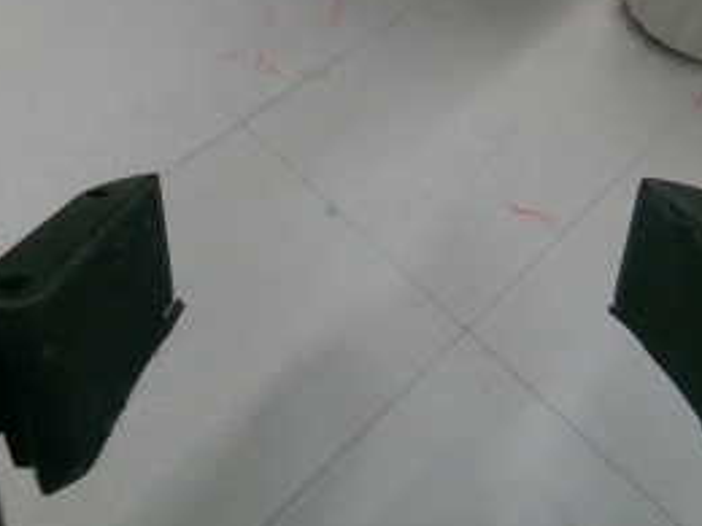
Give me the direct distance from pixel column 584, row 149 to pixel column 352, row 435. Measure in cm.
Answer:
Roughly 11.2 centimeters.
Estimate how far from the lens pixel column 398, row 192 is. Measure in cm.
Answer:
I'd say 16.9 centimeters.
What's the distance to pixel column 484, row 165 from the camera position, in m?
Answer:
Somewhere near 0.175 meters.
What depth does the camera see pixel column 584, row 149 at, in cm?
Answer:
Roughly 17.8 centimeters.
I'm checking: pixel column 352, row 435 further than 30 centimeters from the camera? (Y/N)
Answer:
N
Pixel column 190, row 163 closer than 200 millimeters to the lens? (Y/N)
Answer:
Y
